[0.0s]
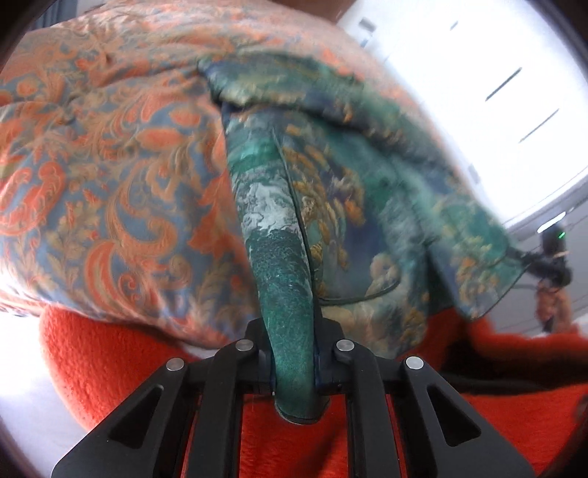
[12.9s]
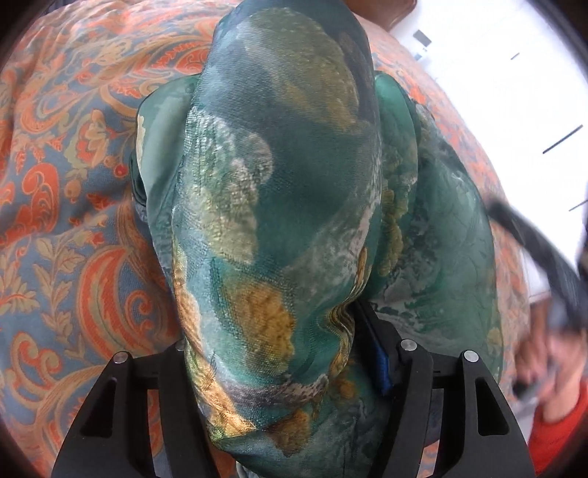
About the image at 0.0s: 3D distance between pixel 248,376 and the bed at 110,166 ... 0.234 meters
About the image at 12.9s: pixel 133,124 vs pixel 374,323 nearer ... pixel 374,323
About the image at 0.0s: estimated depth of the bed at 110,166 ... 0.167 meters
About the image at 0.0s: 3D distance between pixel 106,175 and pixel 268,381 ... 0.231 meters
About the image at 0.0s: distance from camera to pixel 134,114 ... 0.195 meters
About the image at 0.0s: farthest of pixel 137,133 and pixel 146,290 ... pixel 137,133
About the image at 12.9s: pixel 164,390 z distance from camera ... 0.049 meters
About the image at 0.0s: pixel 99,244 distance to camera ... 0.132 meters
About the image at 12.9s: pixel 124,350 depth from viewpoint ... 0.073 meters
